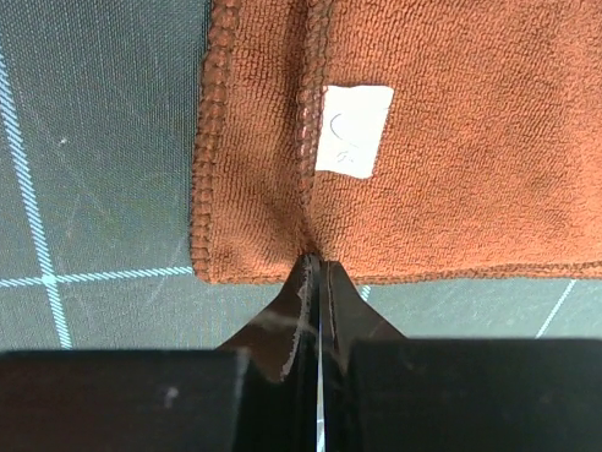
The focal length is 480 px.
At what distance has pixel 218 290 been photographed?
0.164 metres

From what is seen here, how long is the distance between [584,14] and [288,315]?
10.7cm

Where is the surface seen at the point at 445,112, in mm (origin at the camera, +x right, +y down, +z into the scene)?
(40, -31, 128)

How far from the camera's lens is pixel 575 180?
154 mm

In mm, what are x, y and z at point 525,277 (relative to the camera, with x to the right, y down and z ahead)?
(97, 22, 201)

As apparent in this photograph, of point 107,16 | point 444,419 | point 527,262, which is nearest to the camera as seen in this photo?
point 444,419

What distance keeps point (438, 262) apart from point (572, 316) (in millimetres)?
112

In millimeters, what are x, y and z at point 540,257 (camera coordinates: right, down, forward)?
(93, 12, 181)

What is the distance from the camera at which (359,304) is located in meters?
0.104

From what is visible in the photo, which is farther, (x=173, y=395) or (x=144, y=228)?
(x=144, y=228)

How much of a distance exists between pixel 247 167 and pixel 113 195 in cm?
3.7

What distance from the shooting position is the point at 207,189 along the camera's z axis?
0.133 meters

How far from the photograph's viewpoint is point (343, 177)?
0.135m

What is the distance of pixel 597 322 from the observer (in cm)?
24.3

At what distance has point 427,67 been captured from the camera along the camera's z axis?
0.118 m

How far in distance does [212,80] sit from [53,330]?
0.099 m

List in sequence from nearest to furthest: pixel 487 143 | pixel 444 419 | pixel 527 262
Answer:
pixel 444 419 < pixel 487 143 < pixel 527 262

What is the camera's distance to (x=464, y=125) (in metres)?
0.132

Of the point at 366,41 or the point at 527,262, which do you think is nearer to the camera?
the point at 366,41

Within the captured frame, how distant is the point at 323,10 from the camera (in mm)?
105

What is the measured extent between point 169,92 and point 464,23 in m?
0.074

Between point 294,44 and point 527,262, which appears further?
point 527,262
